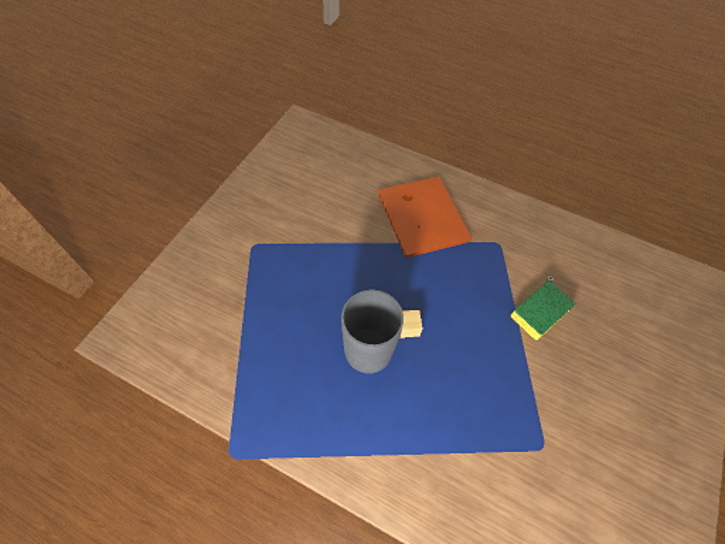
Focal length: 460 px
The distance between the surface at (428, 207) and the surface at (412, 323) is 27.7 cm.
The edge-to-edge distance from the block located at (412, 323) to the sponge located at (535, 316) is 17.1 cm.
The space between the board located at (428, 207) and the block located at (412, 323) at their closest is 12.8 cm.
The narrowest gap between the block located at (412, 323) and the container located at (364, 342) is 1.7 cm.
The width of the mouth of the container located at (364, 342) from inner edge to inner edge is 8.6 cm.
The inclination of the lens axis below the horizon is 59 degrees.
